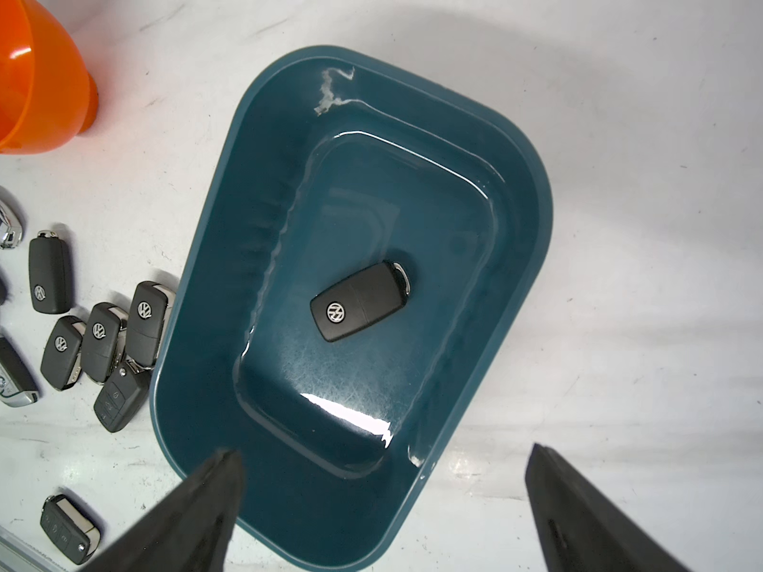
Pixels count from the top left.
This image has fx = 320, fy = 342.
I need to move sideways to line up with the storage box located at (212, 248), and the move is 4 in left.
Ignoring sideways offset, the storage box is ahead of the fingertips along the tool axis by 5 in.
